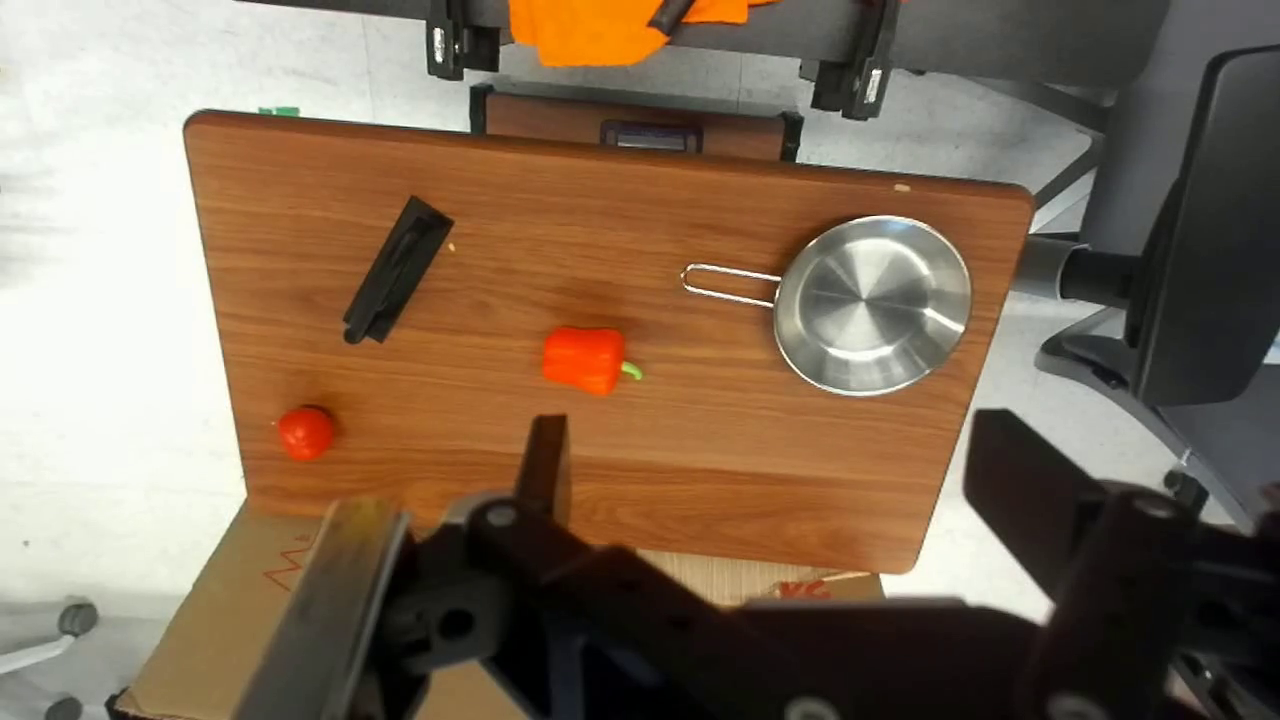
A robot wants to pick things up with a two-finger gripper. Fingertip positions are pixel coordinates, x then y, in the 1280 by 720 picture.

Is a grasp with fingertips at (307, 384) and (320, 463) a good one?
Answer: Yes

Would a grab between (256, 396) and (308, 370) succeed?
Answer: No

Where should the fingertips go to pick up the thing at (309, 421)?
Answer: [[283, 399], [347, 444]]

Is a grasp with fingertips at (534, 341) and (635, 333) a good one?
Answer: Yes

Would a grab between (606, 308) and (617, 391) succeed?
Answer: Yes

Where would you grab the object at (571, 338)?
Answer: [[532, 349], [640, 351]]

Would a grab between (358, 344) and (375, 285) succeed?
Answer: Yes

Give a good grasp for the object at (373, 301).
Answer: [[339, 305], [397, 322]]

